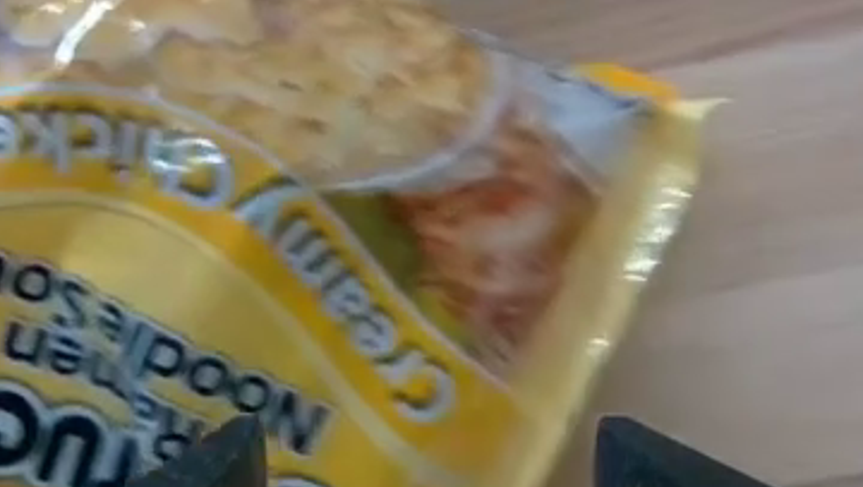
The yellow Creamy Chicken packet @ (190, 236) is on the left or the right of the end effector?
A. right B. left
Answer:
B
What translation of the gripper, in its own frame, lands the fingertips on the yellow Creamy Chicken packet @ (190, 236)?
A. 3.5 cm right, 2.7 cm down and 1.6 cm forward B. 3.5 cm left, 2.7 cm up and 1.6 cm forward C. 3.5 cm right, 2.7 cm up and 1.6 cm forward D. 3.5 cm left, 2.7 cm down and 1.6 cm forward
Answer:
B
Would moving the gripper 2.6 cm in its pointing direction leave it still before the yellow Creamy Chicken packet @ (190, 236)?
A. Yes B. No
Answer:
B
